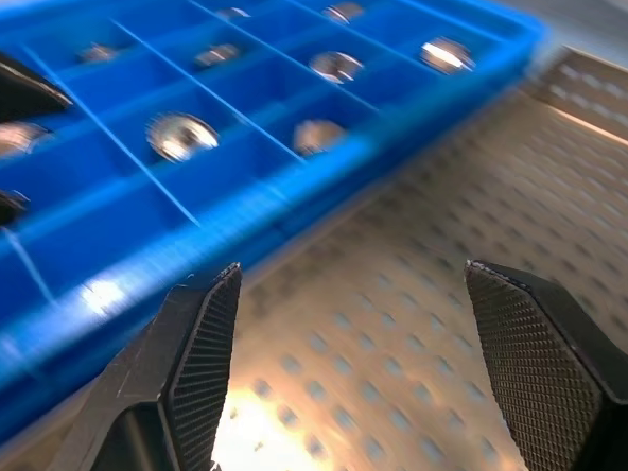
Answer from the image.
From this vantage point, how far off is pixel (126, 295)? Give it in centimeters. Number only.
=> 15
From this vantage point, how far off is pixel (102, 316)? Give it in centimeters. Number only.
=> 14
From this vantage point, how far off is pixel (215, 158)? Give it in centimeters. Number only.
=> 22
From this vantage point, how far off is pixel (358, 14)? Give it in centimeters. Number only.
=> 35
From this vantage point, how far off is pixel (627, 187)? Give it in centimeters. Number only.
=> 26
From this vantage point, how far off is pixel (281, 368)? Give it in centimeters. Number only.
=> 18
